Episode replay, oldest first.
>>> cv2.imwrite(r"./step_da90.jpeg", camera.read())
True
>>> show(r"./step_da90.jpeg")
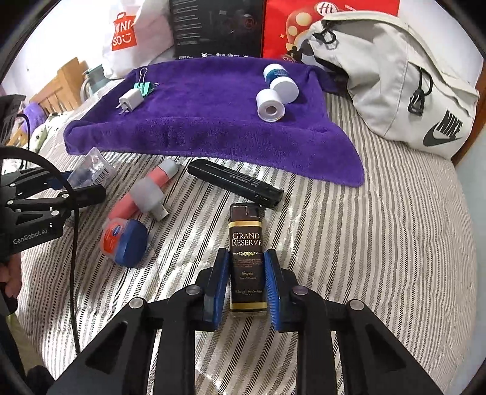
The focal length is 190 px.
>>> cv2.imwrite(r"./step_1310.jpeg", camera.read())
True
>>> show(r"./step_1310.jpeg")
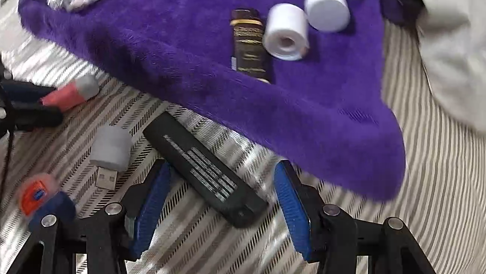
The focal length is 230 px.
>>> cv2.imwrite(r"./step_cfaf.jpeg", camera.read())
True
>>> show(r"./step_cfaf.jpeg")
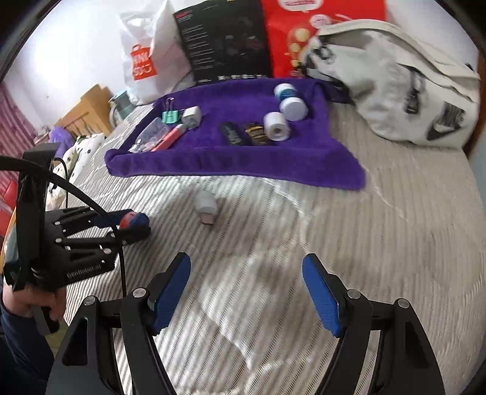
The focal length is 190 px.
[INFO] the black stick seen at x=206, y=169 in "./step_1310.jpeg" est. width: 20 millimetres.
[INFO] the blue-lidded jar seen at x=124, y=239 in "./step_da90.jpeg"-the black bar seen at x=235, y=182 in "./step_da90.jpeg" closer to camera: The blue-lidded jar.
